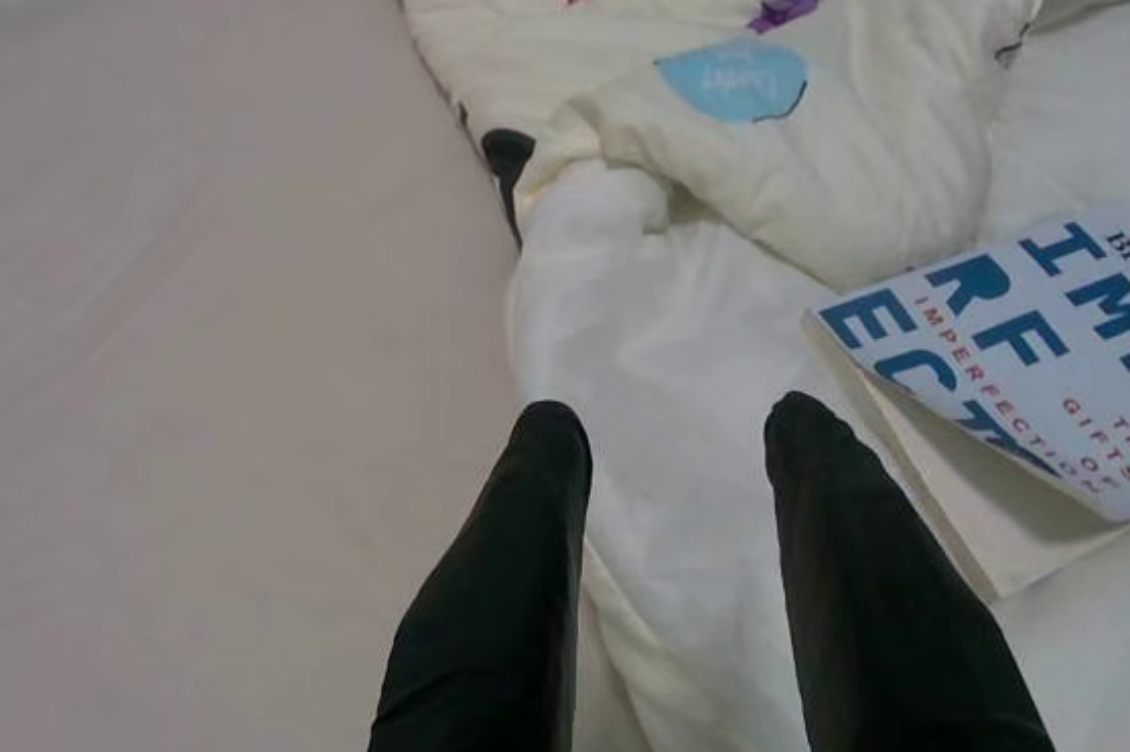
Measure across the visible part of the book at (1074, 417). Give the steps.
True size ~ 13.9 cm
Endpoints: (987, 248), (1129, 524)
Size in pixels = sqrt((1129 - 987)**2 + (524 - 248)**2) = 310 px
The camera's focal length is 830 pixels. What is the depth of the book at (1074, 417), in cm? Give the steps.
Distance from the camera = focal length * true size / size in pixels = 830 * 13.9 / 310 = 37.2 cm
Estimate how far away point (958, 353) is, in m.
0.367
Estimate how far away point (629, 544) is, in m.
0.281
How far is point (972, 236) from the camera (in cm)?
40.2
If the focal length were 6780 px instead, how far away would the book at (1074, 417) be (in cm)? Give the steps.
Distance from the camera = focal length * true size / size in pixels = 6780 * 13.9 / 310 = 304.0 cm
